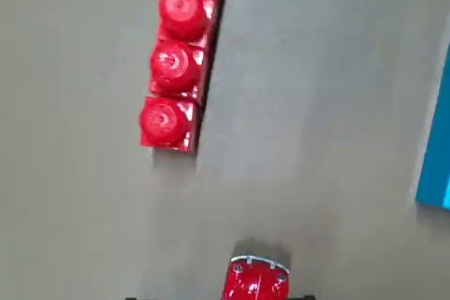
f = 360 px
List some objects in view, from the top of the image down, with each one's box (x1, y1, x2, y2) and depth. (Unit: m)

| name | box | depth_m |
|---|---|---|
| red toy brick | [150, 40, 210, 105] | 0.204 |
| red toy brick | [139, 97, 199, 153] | 0.206 |

